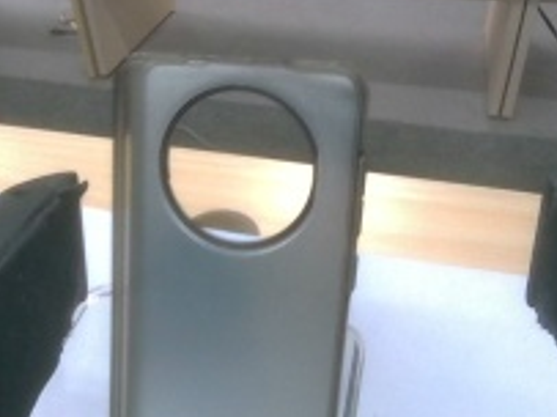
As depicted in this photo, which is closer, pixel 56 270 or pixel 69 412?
pixel 56 270

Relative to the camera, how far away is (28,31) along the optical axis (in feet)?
6.938

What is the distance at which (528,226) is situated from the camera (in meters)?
0.345

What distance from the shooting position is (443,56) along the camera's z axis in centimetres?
193.2

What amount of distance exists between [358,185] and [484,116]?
5.195 feet

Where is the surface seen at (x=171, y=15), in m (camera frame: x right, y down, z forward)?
(-0.409, -0.736, 2.207)

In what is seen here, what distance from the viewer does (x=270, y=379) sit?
19.8cm

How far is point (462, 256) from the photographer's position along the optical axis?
1.075ft

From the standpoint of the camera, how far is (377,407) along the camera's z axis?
260mm

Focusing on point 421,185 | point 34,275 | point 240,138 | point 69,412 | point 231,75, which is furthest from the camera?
point 240,138

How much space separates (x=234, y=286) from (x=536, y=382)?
0.497 ft

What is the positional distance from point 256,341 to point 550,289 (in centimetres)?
11.6

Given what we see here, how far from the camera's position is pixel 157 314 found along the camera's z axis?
20.2 cm

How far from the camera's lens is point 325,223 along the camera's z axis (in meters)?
0.187

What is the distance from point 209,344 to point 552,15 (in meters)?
2.031

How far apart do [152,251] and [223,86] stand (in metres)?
0.059

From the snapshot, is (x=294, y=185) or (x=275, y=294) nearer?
(x=275, y=294)

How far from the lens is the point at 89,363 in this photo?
10.75 inches

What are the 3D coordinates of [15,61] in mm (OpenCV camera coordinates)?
(-887, -493, 1934)

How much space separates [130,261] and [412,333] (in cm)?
14.7

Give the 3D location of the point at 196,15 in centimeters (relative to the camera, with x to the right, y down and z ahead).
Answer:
(-31.7, -74.0, 222.2)

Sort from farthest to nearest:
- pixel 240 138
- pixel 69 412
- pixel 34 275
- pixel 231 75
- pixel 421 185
pixel 240 138, pixel 421 185, pixel 69 412, pixel 231 75, pixel 34 275

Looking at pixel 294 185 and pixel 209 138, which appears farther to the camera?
pixel 209 138
